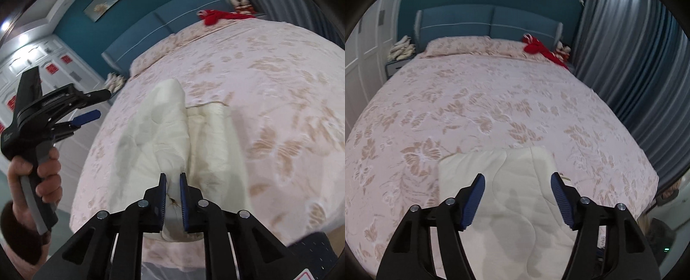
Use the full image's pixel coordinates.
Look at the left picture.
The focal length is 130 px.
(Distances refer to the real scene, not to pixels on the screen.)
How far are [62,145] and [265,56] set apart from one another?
5.449ft

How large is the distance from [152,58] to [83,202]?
1390 mm

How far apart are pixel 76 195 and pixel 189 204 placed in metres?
0.781

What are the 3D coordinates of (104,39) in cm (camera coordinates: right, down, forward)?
(-101.4, -155.2, 131.2)

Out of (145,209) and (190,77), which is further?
(190,77)

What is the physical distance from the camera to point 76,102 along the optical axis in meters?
0.128

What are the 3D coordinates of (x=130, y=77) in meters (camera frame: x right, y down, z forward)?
(-0.607, -0.958, 1.652)

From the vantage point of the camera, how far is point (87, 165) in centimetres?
65.9

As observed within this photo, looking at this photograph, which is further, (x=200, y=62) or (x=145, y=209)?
(x=200, y=62)

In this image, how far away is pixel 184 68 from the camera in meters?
0.615

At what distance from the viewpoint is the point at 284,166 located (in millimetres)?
152

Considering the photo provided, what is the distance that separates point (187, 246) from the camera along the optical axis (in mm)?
178

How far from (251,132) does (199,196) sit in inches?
7.74

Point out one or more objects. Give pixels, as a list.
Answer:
- cream quilted garment (164, 133)

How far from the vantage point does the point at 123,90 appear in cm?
128.7

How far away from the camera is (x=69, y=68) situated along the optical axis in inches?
49.83

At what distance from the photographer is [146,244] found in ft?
0.711
